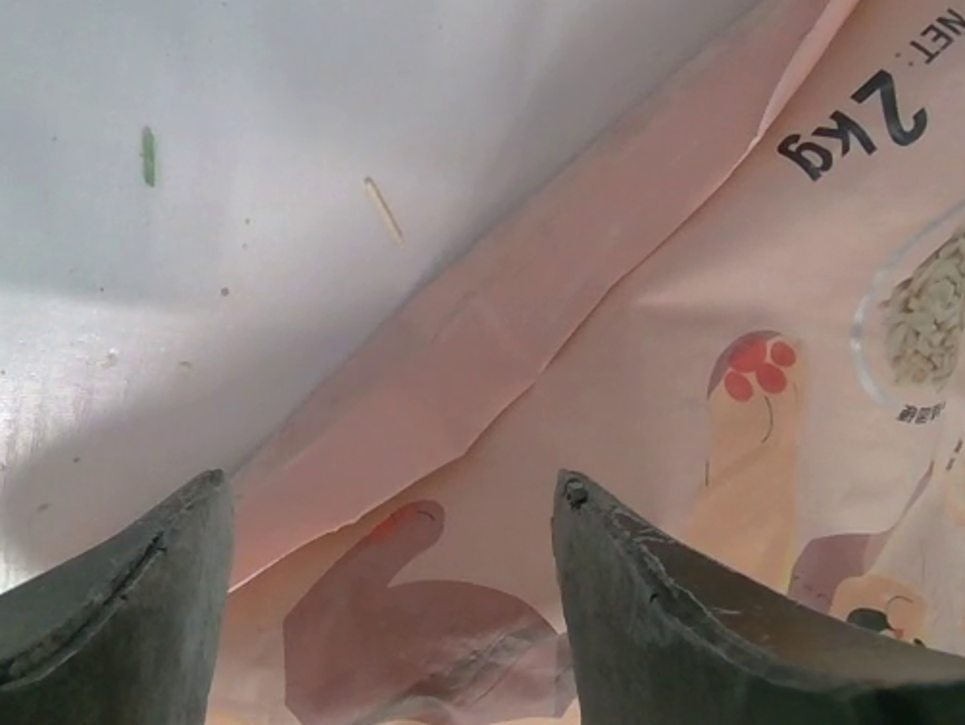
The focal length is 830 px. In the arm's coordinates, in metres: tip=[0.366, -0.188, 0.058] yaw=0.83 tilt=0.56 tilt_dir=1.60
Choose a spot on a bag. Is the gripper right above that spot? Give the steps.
Bag: pixel (794, 324)
Spot straight below the gripper: (306, 375)
Offset right in the picture ≈ 0.119 m
Offset up in the picture ≈ 0.002 m
Picture right, in the arm's axes = (cos(yaw), sin(yaw)) = (cos(0.83), sin(0.83)) = (0.675, 0.738)
Picture up, in the arm's axes = (-sin(yaw), cos(yaw)) = (-0.738, 0.675)
Move = offset right · picture right + offset up · picture up = 0.119 · (0.675, 0.738) + 0.002 · (-0.738, 0.675) = (0.079, 0.089) m
Goal = tip + move = (0.366, -0.188) + (0.079, 0.089) = (0.445, -0.099) m
Length of the move = √(0.079² + 0.089²) = 0.119 m
Lined up (within 0.02 m)? 0.119 ≥ 0.02, so no
